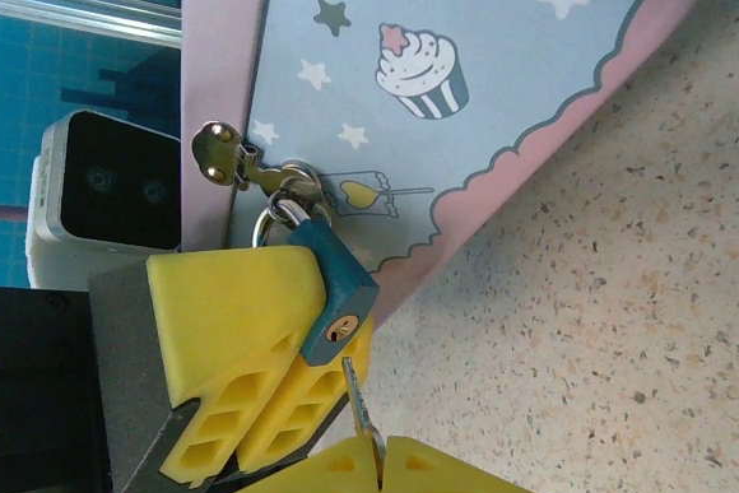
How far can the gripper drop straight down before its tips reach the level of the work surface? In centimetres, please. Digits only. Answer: 8.7
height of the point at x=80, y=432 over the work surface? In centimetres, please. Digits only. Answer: 14.7
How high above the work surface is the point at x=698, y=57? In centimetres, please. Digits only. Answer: 0.0
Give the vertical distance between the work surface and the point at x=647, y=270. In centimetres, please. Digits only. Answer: 0.0
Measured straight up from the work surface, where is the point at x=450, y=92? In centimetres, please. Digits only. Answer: 7.7
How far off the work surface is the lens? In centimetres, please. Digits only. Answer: 12.2
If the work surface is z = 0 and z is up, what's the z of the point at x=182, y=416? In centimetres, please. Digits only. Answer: 12.2
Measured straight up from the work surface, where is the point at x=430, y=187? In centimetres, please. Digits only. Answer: 7.2
